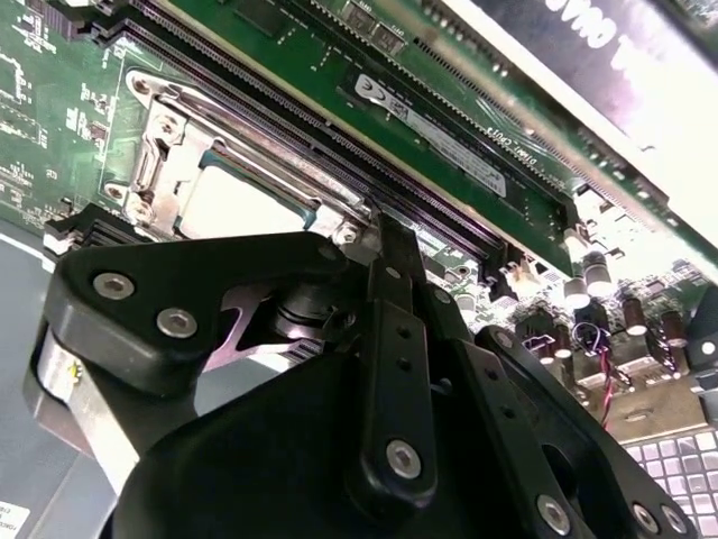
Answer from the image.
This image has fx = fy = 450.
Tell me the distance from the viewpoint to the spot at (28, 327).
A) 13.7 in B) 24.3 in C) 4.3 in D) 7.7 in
D
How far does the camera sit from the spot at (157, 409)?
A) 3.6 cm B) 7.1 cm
B
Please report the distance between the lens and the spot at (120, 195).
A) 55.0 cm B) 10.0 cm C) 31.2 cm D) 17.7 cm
D
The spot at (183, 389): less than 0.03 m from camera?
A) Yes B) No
B
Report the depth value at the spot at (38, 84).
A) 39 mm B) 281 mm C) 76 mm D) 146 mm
D
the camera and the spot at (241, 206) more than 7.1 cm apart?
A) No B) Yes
B
